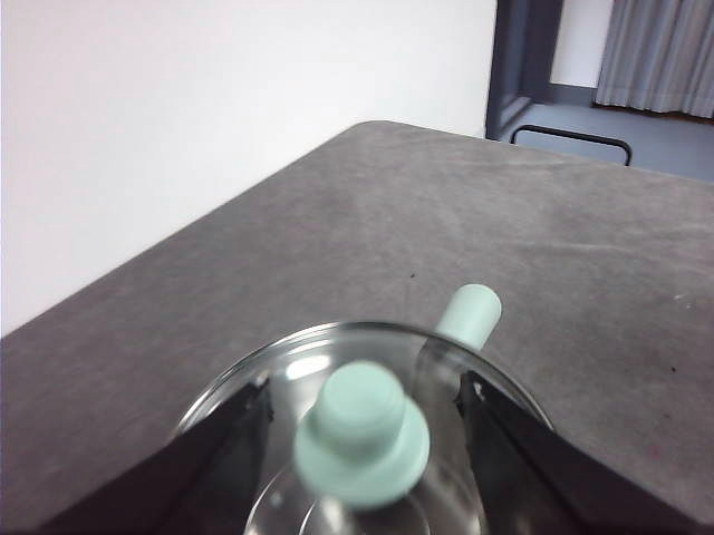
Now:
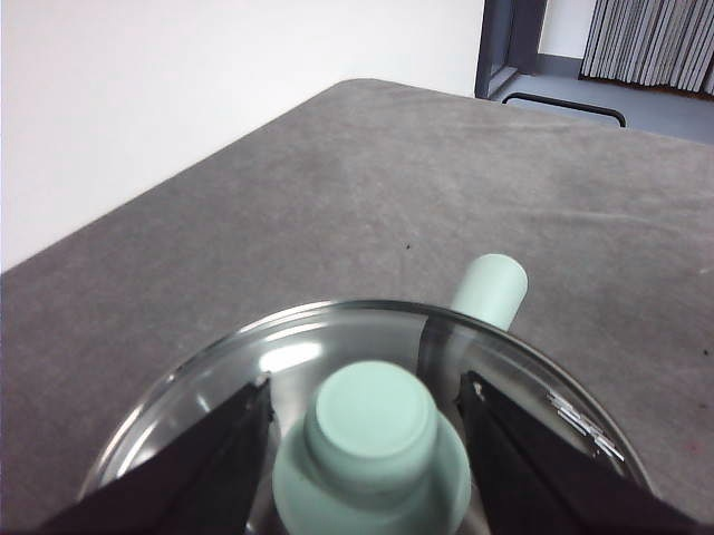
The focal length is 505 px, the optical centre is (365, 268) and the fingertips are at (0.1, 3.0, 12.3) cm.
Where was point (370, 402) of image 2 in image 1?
[362, 389]
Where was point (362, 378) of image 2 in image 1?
[357, 374]
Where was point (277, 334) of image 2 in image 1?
[297, 349]
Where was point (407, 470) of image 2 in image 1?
[383, 431]
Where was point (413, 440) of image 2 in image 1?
[386, 411]
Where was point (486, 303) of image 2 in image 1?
[465, 325]
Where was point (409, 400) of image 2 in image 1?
[385, 386]
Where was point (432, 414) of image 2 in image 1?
[399, 395]
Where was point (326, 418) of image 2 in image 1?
[330, 399]
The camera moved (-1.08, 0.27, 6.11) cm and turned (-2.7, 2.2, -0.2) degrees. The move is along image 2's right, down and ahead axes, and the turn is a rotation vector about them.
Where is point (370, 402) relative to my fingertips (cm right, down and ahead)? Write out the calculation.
Match in image 1: (362, 389)
Lens distortion: small
With the camera's turn undone = (362, 389) rotated by (2.7, -2.2, 0.2) degrees = (342, 364)
Shift in y = 364 - 402 = -38 px
Pixels from centre = 364 - 268 = 96 px
Depth = (focal length * move down - pixels from centre * move ahead) / shift = (505 * 0.27 - 96 * 6.11) / (-38) = (136.35 - 586.56) / (-38) = -450.21 / (-38) = 11.8 cm
Right of the camera = (x - centre x) * depth / focal length = (370 - 365) * 11.8 / 505 = 0.1 cm
Down from the camera = (y - centre y) * depth / focal length = (402 - 268) * 11.8 / 505 = 3.1 cm
From the fingertips = (right, down, depth) - fingertips = (0.1, 3.1, 11.8) - (0.1, 3.0, 12.3) = (0.0, 0.1, -0.5) cm
Would the fingertips close on that exact spot? yes
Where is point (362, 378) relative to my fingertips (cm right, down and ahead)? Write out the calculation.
Match in image 1: (357, 374)
Lens distortion: small
With the camera's turn undone = (357, 374) rotated by (2.7, -2.2, 0.2) degrees = (337, 349)
Shift in y = 349 - 378 = -29 px
Pixels from centre = 349 - 268 = 81 px
Depth = (focal length * move down - pixels from centre * move ahead) / shift = (505 * 0.27 - 81 * 6.11) / (-29) = (136.35 - 494.91) / (-29) = -358.56 / (-29) = 12.4 cm
Right of the camera = (x - centre x) * depth / focal length = (362 - 365) * 12.4 / 505 = -0.1 cm
Down from the camera = (y - centre y) * depth / focal length = (378 - 268) * 12.4 / 505 = 2.7 cm
From the fingertips = (right, down, depth) - fingertips = (-0.1, 2.7, 12.4) - (0.1, 3.0, 12.3) = (-0.2, -0.3, 0.1) cm
Would the fingertips close on that exact spot? yes
